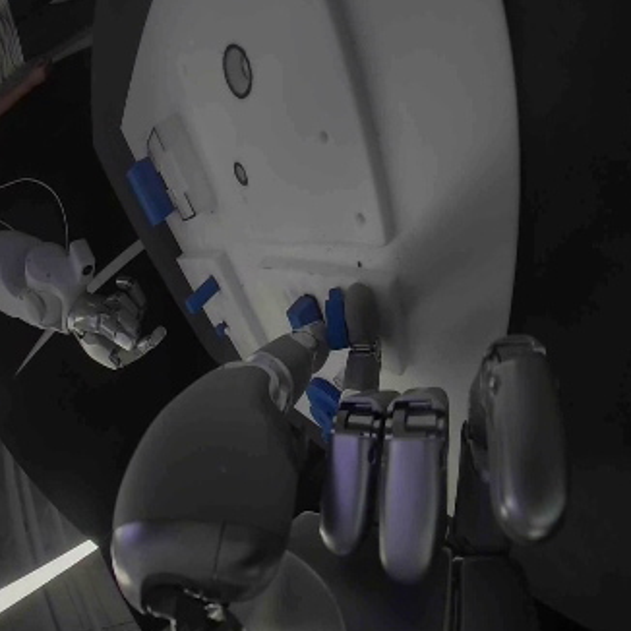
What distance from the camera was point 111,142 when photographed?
0.36 meters

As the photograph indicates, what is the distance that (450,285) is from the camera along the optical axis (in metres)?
0.10

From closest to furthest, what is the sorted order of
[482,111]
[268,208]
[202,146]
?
[482,111]
[268,208]
[202,146]

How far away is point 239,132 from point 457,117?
0.11 meters

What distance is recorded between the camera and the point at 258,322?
0.29 m

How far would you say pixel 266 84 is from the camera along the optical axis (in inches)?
3.96

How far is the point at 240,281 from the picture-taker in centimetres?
26.3

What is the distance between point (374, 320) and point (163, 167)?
202 mm

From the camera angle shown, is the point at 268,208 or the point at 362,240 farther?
the point at 268,208

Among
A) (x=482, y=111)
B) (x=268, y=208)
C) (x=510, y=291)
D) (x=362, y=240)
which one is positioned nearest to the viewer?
(x=482, y=111)

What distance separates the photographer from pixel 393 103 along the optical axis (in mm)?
81

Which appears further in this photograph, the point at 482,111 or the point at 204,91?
the point at 204,91

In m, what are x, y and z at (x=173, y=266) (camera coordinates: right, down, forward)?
(-0.278, -0.085, 0.476)

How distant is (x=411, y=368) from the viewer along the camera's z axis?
0.15 m

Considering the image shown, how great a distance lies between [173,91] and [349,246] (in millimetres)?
169

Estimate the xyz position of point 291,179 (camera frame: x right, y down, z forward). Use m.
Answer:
(-0.012, -0.053, 0.123)

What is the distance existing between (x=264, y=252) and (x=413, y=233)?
12.4 centimetres

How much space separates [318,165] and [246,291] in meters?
0.18

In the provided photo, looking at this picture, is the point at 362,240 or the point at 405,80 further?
the point at 362,240

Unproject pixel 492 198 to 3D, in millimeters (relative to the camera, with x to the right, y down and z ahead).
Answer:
(58, -33, 74)

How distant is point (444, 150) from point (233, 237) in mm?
183

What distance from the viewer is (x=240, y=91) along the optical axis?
11.2 centimetres

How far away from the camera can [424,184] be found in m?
0.09
